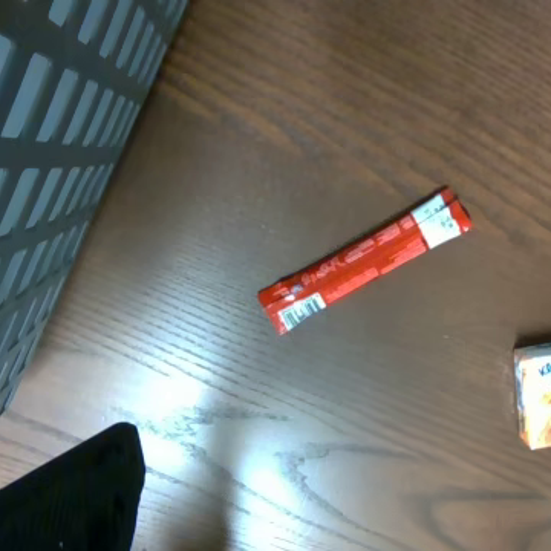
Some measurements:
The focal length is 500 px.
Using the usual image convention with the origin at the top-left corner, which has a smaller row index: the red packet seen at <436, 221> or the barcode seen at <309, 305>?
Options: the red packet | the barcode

the red packet

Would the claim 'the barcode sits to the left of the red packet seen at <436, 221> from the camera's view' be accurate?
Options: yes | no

yes

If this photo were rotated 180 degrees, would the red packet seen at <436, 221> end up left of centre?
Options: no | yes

yes

